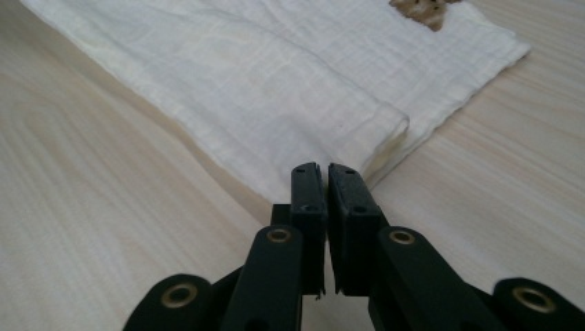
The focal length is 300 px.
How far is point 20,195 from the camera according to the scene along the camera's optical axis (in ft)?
0.50

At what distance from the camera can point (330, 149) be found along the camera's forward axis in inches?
5.67

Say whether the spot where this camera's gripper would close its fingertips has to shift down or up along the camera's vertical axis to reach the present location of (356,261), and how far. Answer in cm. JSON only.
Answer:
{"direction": "down", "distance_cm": 1.7}

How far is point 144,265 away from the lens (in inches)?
5.20

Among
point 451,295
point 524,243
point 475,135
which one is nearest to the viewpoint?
point 451,295

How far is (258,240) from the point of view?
0.224 feet

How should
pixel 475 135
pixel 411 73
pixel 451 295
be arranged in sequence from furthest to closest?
pixel 411 73
pixel 475 135
pixel 451 295

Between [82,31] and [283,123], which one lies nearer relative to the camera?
[283,123]

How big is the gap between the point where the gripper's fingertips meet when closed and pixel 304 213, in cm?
3.8

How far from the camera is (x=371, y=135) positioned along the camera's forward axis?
141 mm

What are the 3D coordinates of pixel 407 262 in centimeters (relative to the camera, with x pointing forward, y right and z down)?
(6.0, 2.3, 2.0)

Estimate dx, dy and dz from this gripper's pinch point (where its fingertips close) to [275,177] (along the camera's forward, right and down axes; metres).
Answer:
(0.025, -0.016, -0.001)

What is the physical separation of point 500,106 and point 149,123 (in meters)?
0.19

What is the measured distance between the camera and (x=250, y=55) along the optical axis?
18.1 centimetres

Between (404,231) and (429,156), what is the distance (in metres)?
0.09

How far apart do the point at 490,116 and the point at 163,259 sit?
0.18 metres

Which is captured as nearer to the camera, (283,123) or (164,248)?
(164,248)

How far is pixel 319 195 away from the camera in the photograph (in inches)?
3.30

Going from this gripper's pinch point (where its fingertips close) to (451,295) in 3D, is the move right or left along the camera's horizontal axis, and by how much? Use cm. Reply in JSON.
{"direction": "right", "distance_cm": 1.9}

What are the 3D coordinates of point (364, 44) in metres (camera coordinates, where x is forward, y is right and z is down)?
(0.188, 0.046, -0.076)

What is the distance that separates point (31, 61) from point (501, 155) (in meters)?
0.29

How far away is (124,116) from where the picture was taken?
0.563 feet

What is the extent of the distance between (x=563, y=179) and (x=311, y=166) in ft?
0.41

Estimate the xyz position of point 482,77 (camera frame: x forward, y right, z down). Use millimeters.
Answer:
(171, 109, -50)

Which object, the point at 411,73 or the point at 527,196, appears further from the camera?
the point at 411,73

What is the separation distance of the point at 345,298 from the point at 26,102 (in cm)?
21.3

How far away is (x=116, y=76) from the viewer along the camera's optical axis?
7.00 inches
